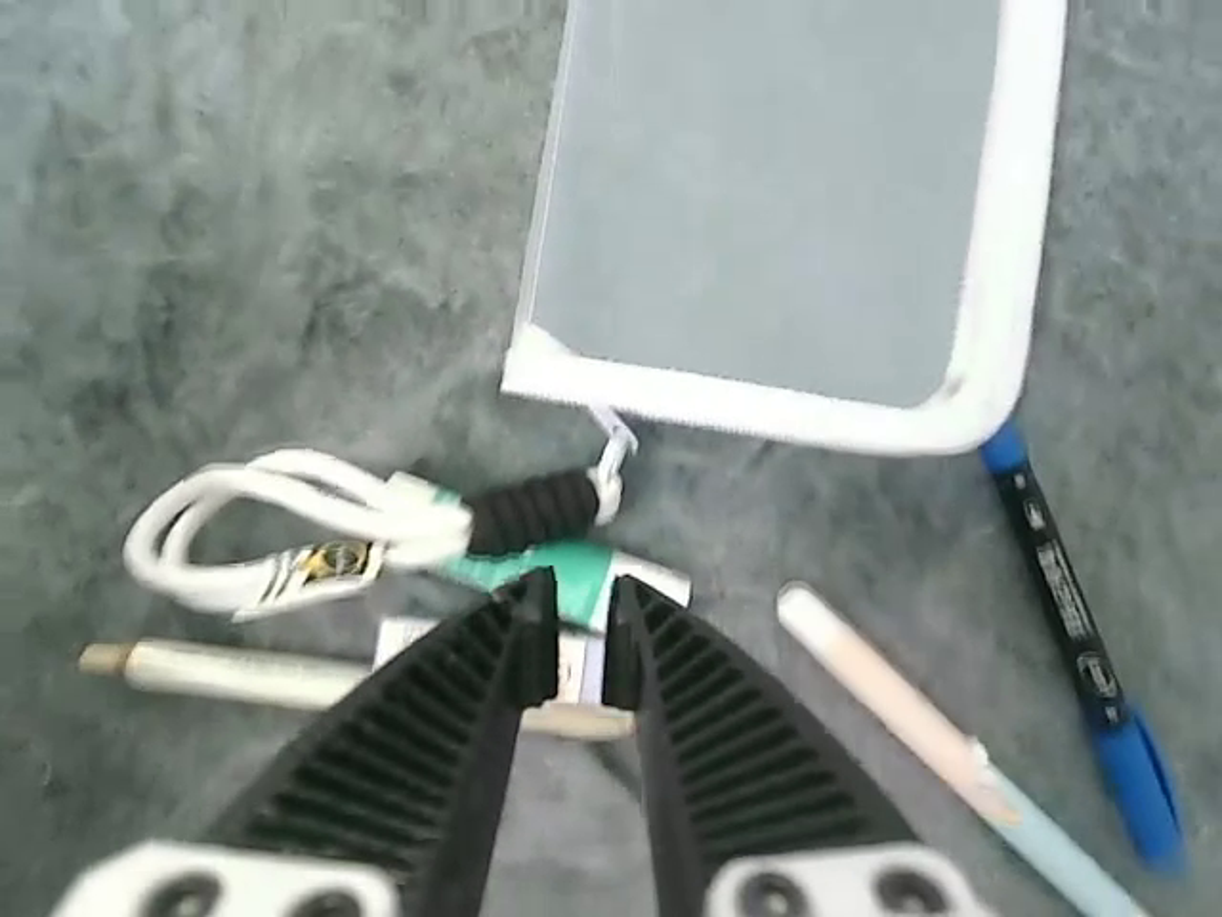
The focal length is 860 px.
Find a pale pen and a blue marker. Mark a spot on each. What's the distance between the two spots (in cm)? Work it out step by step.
Pale pen: at (917, 736), depth ≈ 22.6 cm
Blue marker: at (1079, 652), depth ≈ 22.8 cm
Gap in the image plane ≈ 4.9 cm
Depth gap = 22.8 - 22.6 = 0.2 cm
Total distance = √(gap in the image plane² + depth gap²) = √(4.9² + 0.2²) = 4.9 cm
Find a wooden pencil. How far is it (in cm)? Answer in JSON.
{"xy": [212, 667], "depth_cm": 22.0}
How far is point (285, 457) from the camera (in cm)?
22.3
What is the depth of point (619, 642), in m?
0.123
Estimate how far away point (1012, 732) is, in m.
0.235
